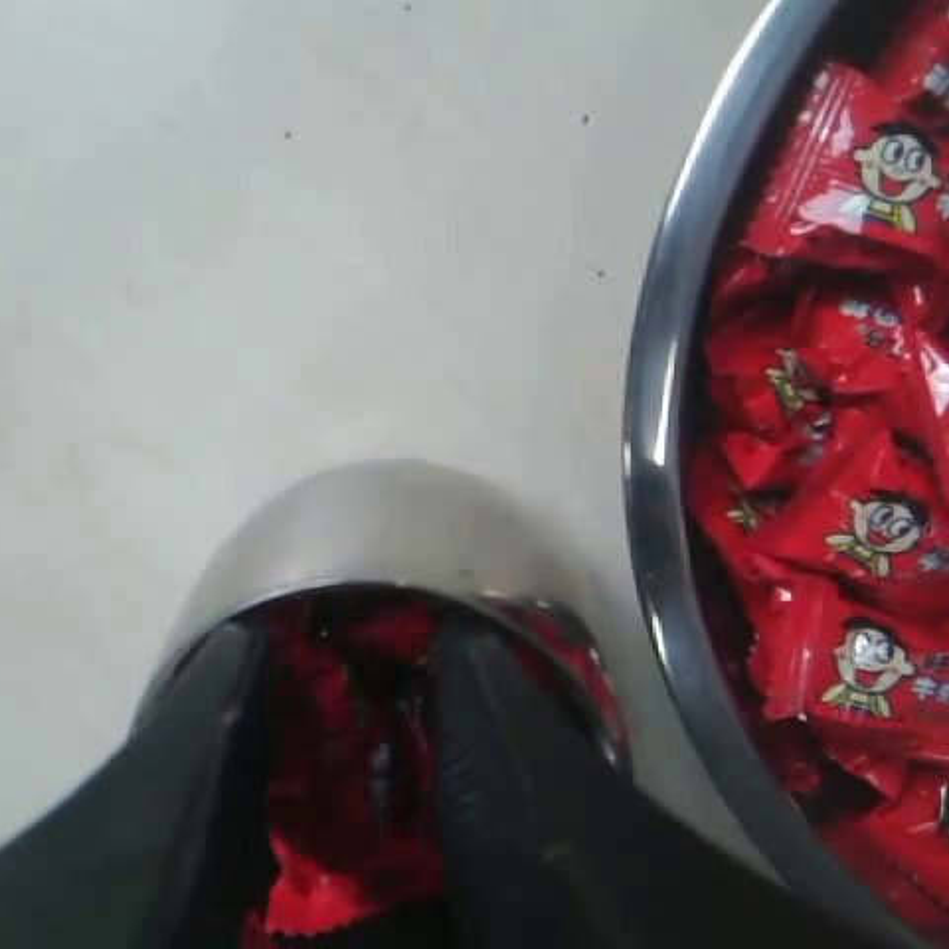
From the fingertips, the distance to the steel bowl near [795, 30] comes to 115 millimeters.
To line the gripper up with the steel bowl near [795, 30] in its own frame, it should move 65 millimeters to the right and 77 millimeters up.
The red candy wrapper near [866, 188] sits 109 millimeters from the gripper's fingertips.
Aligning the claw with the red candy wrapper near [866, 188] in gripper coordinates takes 79 millimeters to the right and 54 millimeters up.
